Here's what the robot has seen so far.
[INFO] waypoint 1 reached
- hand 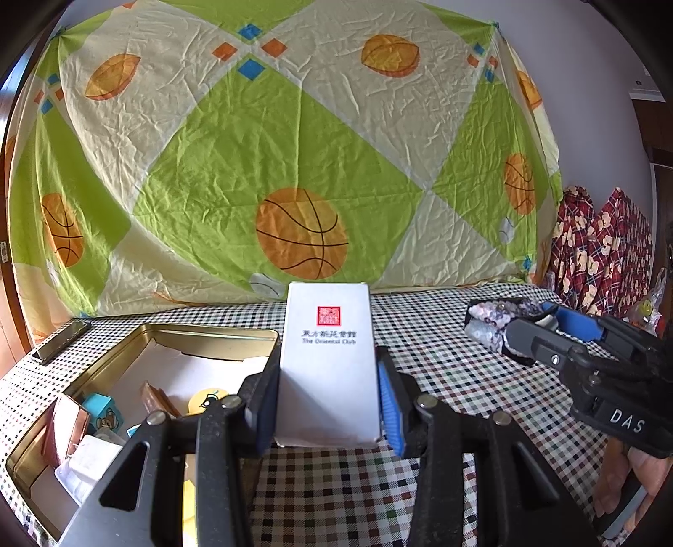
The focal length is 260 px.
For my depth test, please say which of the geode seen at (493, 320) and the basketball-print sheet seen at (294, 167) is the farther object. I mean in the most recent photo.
the basketball-print sheet
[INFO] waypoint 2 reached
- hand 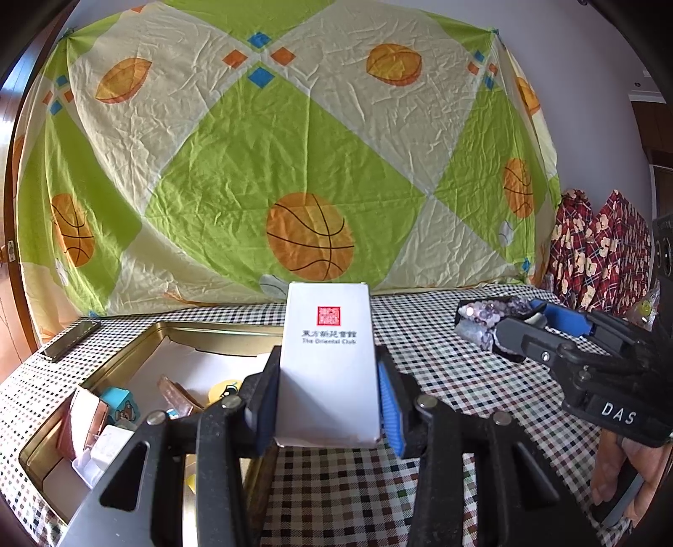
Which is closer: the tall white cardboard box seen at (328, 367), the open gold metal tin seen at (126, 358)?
the tall white cardboard box
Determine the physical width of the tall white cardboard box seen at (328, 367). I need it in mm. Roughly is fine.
40 mm
